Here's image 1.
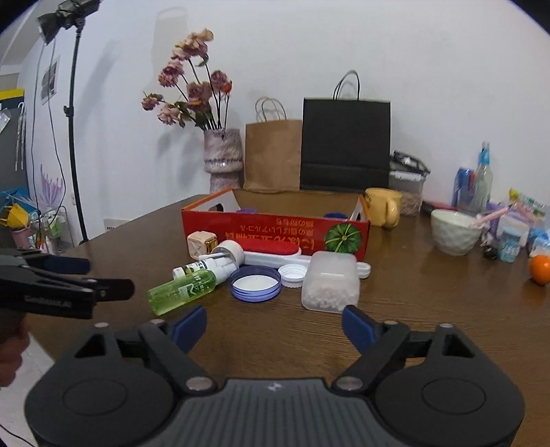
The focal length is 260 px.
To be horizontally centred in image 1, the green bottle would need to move right.
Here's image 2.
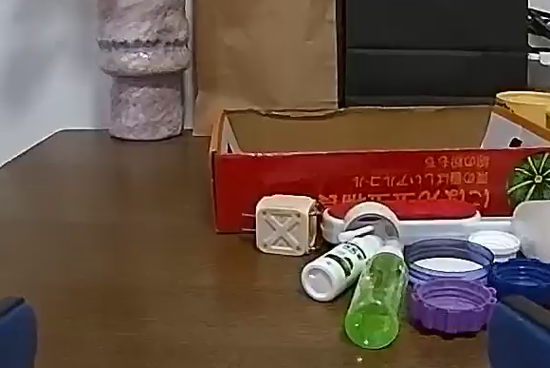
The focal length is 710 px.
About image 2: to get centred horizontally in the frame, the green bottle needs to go left.
